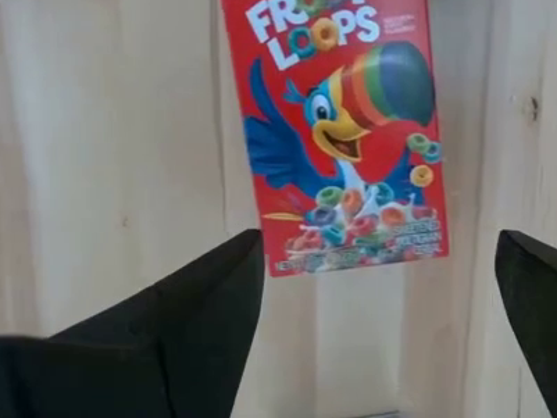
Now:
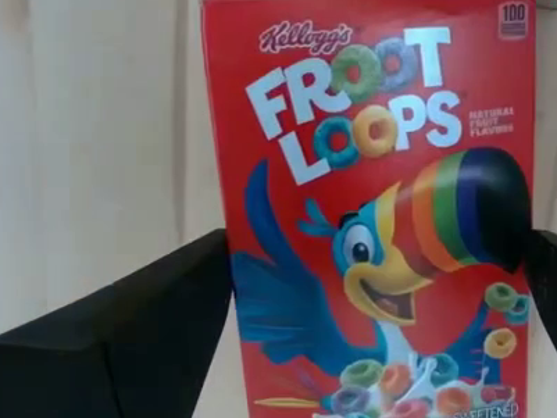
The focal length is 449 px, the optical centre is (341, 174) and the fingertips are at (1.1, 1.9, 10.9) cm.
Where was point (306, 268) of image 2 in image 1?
[289, 124]
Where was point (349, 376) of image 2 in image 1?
[322, 198]
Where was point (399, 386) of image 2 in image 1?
[355, 206]
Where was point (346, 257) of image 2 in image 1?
[313, 116]
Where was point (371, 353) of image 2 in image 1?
[334, 182]
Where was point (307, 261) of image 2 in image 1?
[289, 120]
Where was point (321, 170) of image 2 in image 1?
[293, 60]
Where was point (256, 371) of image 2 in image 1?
[262, 194]
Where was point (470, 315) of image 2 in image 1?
[398, 156]
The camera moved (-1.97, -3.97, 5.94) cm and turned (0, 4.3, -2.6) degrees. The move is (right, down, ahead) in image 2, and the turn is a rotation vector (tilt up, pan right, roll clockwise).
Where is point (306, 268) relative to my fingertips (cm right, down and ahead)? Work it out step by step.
In image 1: (289, 124)
Lens distortion: small
With the camera's turn undone = (289, 124) rotated by (0, -4.3, 2.6) degrees = (257, 120)
Disparity in y = 120 - 268 = -148 px
Pixels from centre = 120 - 174 = -54 px
Depth = (focal length * move down - pixels from centre * move ahead) / disparity = (449 * (-3.97) - (-54) * 5.94) / (-148) = (-1782.53 - (-320.76)) / (-148) = -1461.77 / (-148) = 9.9 cm
Right of the camera = (x - centre x) * depth / focal length = (306 - 341) * 9.9 / 449 = -0.8 cm
Down from the camera = (y - centre y) * depth / focal length = (268 - 174) * 9.9 / 449 = 2.1 cm
From the fingertips = (right, down, depth) - fingertips = (-0.8, 2.1, 9.9) - (1.1, 1.9, 10.9) = (-1.9, 0.2, -1.0) cm
Would the fingertips close on that exact spot? yes
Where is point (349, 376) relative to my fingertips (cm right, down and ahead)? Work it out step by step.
In image 1: (322, 198)
Lens distortion: small
With the camera's turn undone = (322, 198) rotated by (0, -4.3, 2.6) degrees = (287, 196)
Disparity in y = 196 - 376 = -180 px
Pixels from centre = 196 - 174 = 22 px
Depth = (focal length * move down - pixels from centre * move ahead) / disparity = (449 * (-3.97) - 22 * 5.94) / (-180) = (-1782.53 - 130.68) / (-180) = -1913.21 / (-180) = 10.6 cm
Right of the camera = (x - centre x) * depth / focal length = (349 - 341) * 10.6 / 449 = 0.2 cm
Down from the camera = (y - centre y) * depth / focal length = (376 - 174) * 10.6 / 449 = 4.8 cm
From the fingertips = (right, down, depth) - fingertips = (0.2, 4.8, 10.6) - (1.1, 1.9, 10.9) = (-0.9, 2.9, -0.3) cm
Would the fingertips close on that exact spot? no
